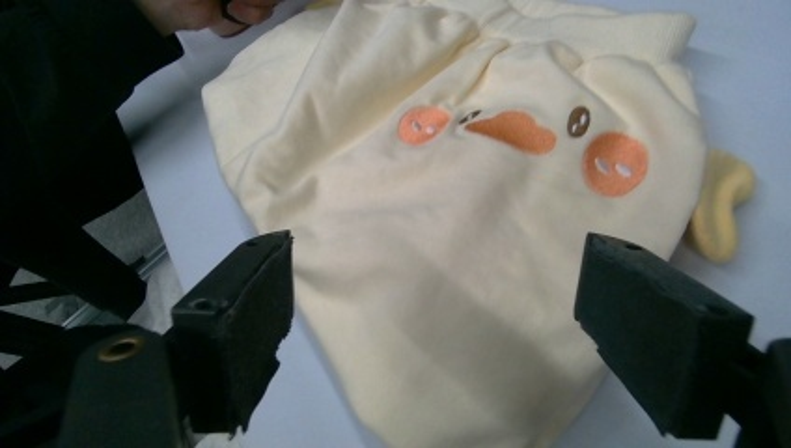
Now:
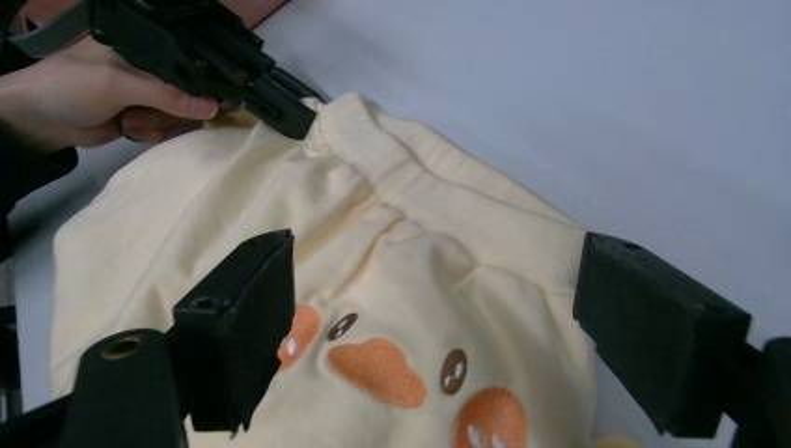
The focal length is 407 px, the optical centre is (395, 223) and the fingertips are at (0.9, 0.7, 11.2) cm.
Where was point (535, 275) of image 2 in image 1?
[640, 55]
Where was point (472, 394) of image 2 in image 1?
[596, 136]
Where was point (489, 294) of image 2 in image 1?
[601, 75]
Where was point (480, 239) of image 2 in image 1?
[585, 44]
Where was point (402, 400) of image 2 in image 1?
[534, 150]
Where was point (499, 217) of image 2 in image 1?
[602, 23]
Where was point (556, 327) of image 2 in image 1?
[665, 88]
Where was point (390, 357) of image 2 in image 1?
[521, 122]
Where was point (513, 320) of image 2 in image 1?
[625, 88]
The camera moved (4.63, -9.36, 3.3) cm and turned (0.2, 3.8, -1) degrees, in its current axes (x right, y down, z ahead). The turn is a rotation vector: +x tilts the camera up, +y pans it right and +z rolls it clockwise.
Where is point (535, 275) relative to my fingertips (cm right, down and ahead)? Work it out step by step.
In image 1: (640, 55)
Lens distortion: small
With the camera's turn undone = (640, 55) rotated by (-0.2, -3.8, 1) degrees = (607, 67)
Disparity in y = 67 - 275 = -208 px
Pixels from centre = 67 - 223 = -156 px
Depth = (focal length × move down - pixels from centre × move ahead) / disparity = (407 × (-9.36) - (-156) × 3.3) / (-208) = (-3809.52 - (-514.8)) / (-208) = -3294.72 / (-208) = 15.8 cm
Right of the camera = (x - centre x) × depth / focal length = (535 - 395) × 15.8 / 407 = 5.4 cm
Down from the camera = (y - centre y) × depth / focal length = (275 - 223) × 15.8 / 407 = 2.0 cm
From the fingertips = (right, down, depth) - fingertips = (5.4, 2.0, 15.8) - (0.9, 0.7, 11.2) = (4.5, 1.3, 4.6) cm
If I closed now, would that point be between the fingertips? no
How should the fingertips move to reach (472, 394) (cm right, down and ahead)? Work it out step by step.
In image 1: (596, 136)
Lens distortion: small
With the camera's turn undone = (596, 136) rotated by (-0.2, -3.8, 1) degrees = (565, 143)
Disparity in y = 143 - 394 = -251 px
Pixels from centre = 143 - 223 = -80 px
Depth = (focal length × move down - pixels from centre × move ahead) / disparity = (407 × (-9.36) - (-80) × 3.3) / (-251) = (-3809.52 - (-264)) / (-251) = -3545.52 / (-251) = 14.1 cm
Right of the camera = (x - centre x) × depth / focal length = (472 - 395) × 14.1 / 407 = 2.7 cm
Down from the camera = (y - centre y) × depth / focal length = (394 - 223) × 14.1 / 407 = 5.9 cm
From the fingertips = (right, down, depth) - fingertips = (2.7, 5.9, 14.1) - (0.9, 0.7, 11.2) = (1.8, 5.2, 2.9) cm
If I closed now, would that point be between the fingertips? no
